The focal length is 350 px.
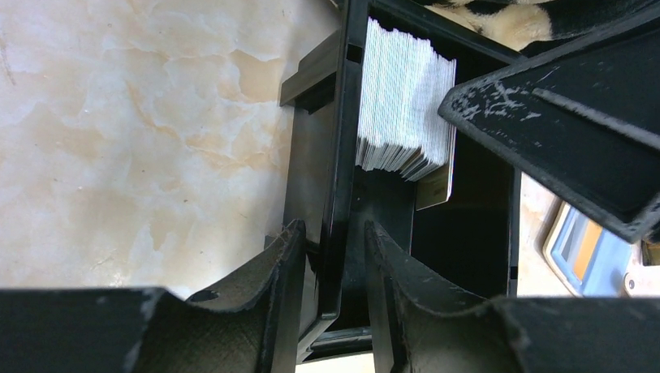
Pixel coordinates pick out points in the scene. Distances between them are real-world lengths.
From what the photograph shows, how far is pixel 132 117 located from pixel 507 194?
19.7 cm

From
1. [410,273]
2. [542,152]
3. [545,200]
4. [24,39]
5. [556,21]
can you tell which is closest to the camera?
[410,273]

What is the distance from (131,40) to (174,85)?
0.091 ft

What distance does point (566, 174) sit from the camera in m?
0.11

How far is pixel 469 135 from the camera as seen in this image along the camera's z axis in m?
0.13

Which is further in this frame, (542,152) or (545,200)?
(545,200)

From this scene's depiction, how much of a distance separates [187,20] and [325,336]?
17.7 centimetres

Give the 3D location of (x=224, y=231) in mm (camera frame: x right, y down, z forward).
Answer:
(-58, 25, 192)

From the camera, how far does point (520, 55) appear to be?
7.37 inches

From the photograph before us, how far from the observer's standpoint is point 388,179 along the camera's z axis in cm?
22.6

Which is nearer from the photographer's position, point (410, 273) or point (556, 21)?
point (410, 273)

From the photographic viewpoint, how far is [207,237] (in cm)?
18.8

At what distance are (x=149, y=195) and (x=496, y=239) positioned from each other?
18.3 cm

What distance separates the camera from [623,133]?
0.10 m

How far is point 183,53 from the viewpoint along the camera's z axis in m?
0.18

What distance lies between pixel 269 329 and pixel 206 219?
130 mm

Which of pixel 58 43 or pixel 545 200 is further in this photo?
pixel 545 200

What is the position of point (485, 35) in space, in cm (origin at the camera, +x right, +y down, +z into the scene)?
(8.7, -8.5, 19.3)

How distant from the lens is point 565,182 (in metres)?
0.10

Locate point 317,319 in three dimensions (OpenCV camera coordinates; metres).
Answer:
(-0.004, 0.049, 0.129)

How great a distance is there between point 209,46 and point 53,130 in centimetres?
8.5

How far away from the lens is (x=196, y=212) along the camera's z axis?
0.609 feet

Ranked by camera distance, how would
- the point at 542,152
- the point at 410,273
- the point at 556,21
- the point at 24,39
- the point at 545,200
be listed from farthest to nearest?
the point at 545,200
the point at 556,21
the point at 24,39
the point at 542,152
the point at 410,273
